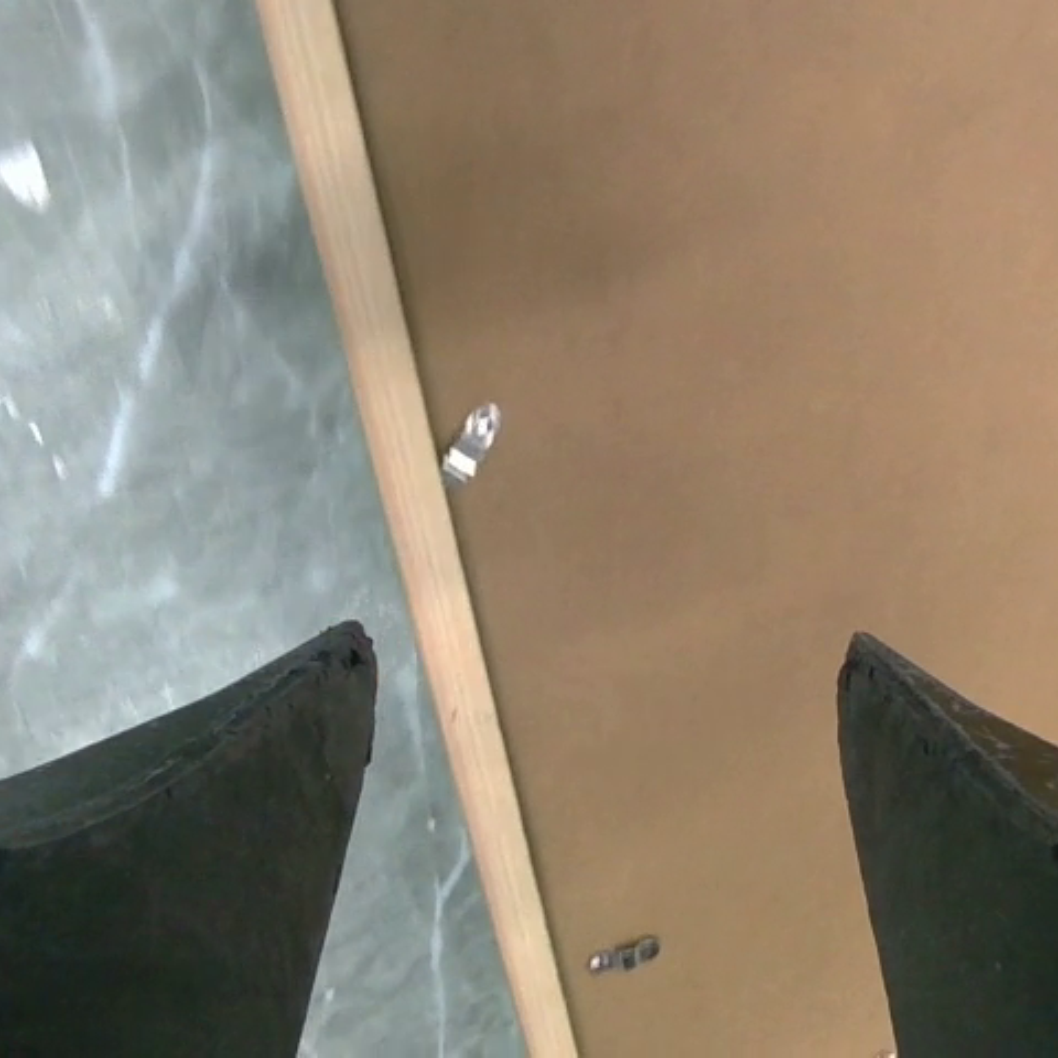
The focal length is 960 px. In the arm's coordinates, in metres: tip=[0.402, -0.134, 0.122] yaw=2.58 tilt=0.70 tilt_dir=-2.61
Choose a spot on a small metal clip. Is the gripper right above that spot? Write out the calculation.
Small metal clip: at (474, 435)
Spot straight below the gripper: (480, 501)
Error right in the image ≈ 0.000 m
Error up in the image ≈ 0.017 m
Image right, in the arm's axes = (cos(yaw), sin(yaw)) = (cos(2.58), sin(2.58)) = (-0.846, 0.533)
Image up, in the arm's axes = (-sin(yaw), cos(yaw)) = (-0.533, -0.846)
Move = error right * image right + error up * image up = 0.000 * (-0.846, 0.533) + 0.017 * (-0.533, -0.846) = (-0.009, -0.014) m
New position = tip + move = (0.402, -0.134) + (-0.009, -0.014) = (0.393, -0.148) m
Length of the move = sqrt((-0.009)^2 + (-0.014)^2) = 0.017 m
Lined up (within 0.02 m)? 0.017 < 0.02, so yes
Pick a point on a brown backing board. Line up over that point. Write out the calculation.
Brown backing board: at (858, 274)
Spot straight below the gripper: (480, 501)
Error right in the image ≈ 0.105 m
Error up in the image ≈ 0.055 m
Image right, in the arm's axes = (cos(yaw), sin(yaw)) = (cos(2.58), sin(2.58)) = (-0.846, 0.533)
Image up, in the arm's axes = (-sin(yaw), cos(yaw)) = (-0.533, -0.846)
Move = error right * image right + error up * image up = 0.105 * (-0.846, 0.533) + 0.055 * (-0.533, -0.846) = (-0.118, 0.009) m
New position = tip + move = (0.402, -0.134) + (-0.118, 0.009) = (0.284, -0.125) m
Length of the move = sqrt((-0.118)^2 + 0.009^2) = 0.118 m
Lined up before the move (within 0.02 m)? 0.118 >= 0.02, so no
